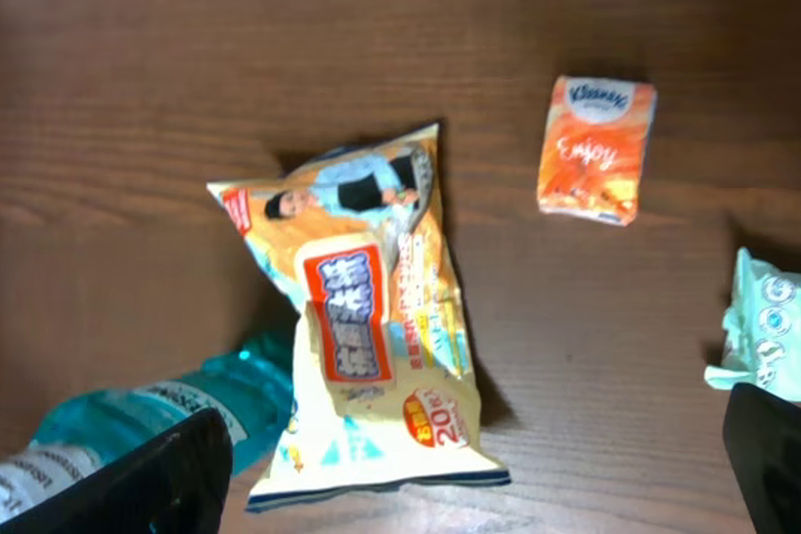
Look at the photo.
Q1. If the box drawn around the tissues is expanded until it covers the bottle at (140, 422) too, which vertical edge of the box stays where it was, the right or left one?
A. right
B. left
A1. A.

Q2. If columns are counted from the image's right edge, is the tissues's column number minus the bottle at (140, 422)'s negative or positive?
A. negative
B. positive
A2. A.

